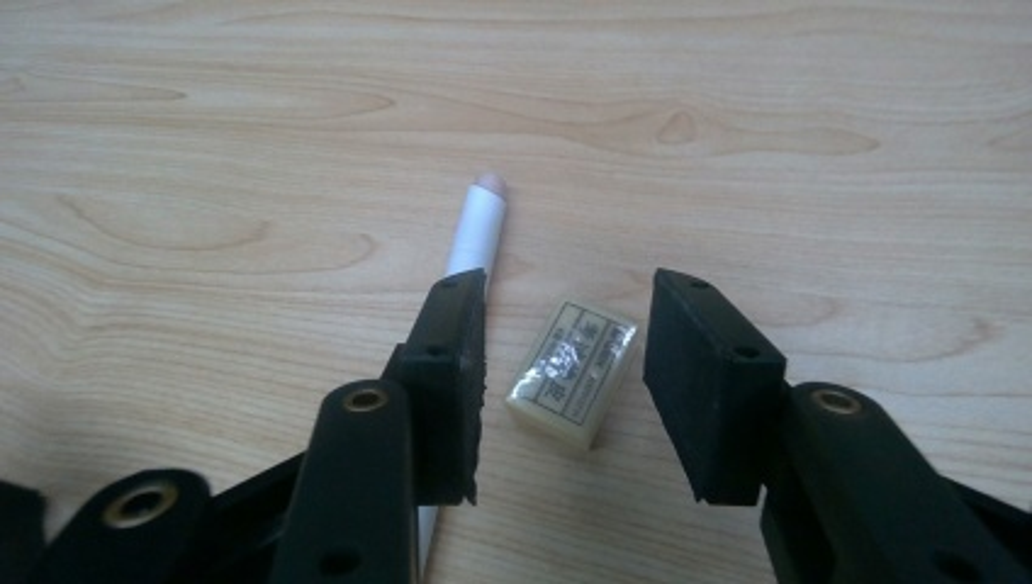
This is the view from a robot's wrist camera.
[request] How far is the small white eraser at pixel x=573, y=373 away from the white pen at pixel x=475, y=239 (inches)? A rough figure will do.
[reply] Roughly 2 in in a straight line.
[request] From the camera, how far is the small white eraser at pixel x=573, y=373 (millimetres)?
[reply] Its depth is about 127 mm.
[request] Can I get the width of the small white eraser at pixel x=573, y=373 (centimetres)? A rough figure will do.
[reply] It measures about 2 cm.
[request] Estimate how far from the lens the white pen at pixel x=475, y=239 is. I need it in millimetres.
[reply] It's roughly 151 mm from the lens.
